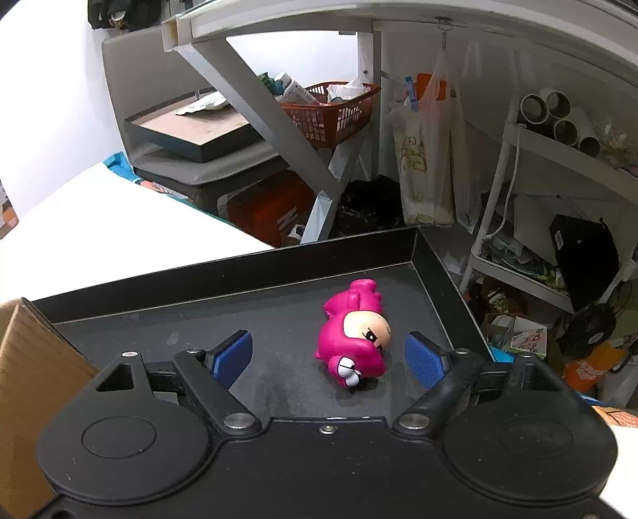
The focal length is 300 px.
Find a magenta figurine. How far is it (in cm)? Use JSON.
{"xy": [353, 339], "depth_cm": 13.6}
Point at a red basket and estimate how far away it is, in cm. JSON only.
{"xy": [326, 125], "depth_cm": 42.3}
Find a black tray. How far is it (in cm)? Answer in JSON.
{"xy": [273, 294], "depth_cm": 20.3}
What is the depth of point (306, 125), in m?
0.433
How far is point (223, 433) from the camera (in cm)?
5.1
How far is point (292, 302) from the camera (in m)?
0.198
